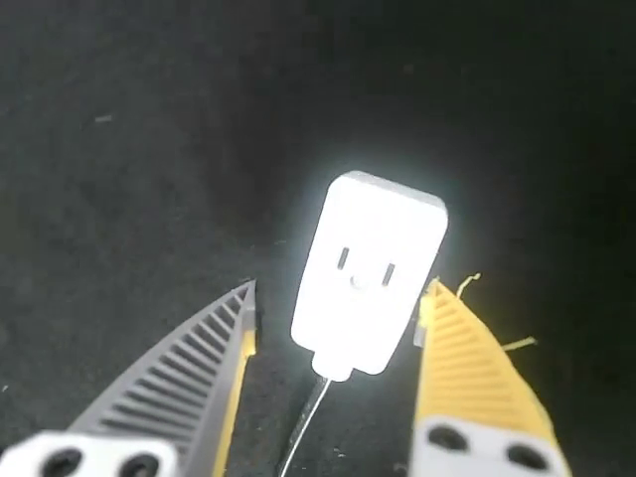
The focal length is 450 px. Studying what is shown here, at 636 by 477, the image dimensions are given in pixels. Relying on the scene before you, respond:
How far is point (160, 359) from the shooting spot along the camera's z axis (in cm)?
9.5

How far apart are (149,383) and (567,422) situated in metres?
0.14

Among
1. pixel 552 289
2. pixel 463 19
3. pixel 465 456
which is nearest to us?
pixel 465 456

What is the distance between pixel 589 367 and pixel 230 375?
0.12 m

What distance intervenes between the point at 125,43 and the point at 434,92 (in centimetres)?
8.4

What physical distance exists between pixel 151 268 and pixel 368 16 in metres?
0.10

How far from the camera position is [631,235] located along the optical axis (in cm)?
13.3

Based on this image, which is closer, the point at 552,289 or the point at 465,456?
the point at 465,456

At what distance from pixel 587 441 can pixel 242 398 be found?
4.70 inches

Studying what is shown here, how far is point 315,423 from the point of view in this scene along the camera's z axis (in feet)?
0.51

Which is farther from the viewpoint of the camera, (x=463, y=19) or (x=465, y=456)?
(x=463, y=19)

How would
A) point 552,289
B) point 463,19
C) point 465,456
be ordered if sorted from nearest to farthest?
point 465,456 → point 463,19 → point 552,289

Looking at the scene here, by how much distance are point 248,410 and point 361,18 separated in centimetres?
12.7

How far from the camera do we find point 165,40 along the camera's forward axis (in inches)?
4.76

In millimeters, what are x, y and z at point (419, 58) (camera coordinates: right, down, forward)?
(30, -46, 121)

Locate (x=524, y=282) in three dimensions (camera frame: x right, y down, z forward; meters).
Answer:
(0.066, 0.015, 0.139)

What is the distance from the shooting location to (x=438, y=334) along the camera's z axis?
106mm

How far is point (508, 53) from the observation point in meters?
0.12

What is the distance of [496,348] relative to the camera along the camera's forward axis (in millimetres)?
98

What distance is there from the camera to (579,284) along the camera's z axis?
13.8 cm

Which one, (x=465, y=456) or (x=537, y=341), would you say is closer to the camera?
(x=465, y=456)

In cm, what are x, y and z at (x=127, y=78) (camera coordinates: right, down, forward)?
(-4.9, -4.2, 12.4)

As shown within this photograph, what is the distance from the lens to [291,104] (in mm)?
125
